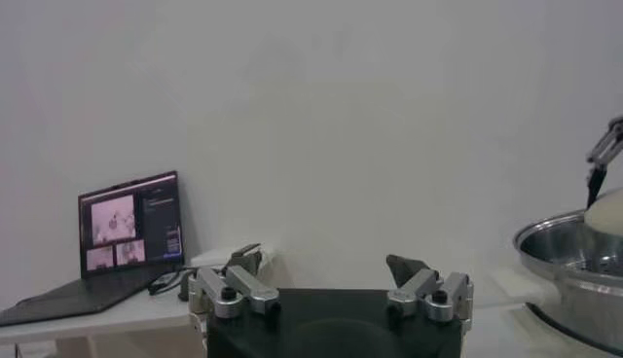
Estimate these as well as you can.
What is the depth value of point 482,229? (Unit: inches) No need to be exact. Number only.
27
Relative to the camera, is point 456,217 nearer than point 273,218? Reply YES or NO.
YES
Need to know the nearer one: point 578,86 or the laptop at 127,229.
point 578,86
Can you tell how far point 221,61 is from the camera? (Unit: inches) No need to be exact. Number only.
33
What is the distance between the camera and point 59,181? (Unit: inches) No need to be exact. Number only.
40
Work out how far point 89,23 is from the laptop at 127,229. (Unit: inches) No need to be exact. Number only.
25
